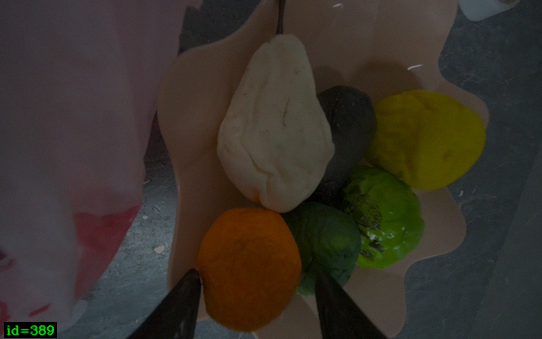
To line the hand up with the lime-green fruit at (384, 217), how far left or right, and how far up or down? 3.3 inches to the right, 0.2 inches up
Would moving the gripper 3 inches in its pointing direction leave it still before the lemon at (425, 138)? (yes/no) No
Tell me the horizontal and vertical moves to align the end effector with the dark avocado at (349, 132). 2.4 inches to the right, 2.1 inches up
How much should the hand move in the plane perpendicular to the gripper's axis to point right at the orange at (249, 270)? 0.1 inches to the left, 0.5 inches up
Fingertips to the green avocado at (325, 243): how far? 1.6 inches
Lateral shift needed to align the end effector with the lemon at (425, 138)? 4.2 inches to the right
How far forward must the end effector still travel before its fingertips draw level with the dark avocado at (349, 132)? 2.3 inches
